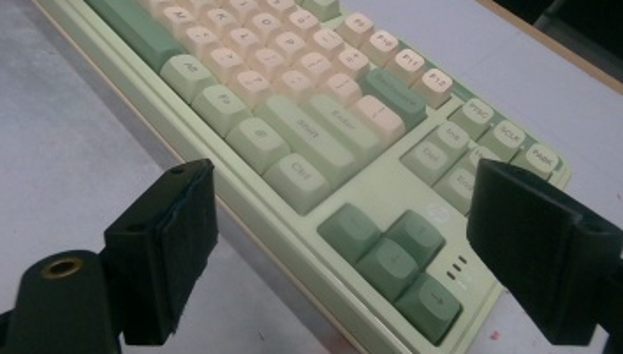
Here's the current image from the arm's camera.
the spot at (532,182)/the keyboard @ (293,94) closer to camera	the spot at (532,182)
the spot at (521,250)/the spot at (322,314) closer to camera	the spot at (521,250)
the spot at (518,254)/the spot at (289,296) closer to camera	the spot at (518,254)
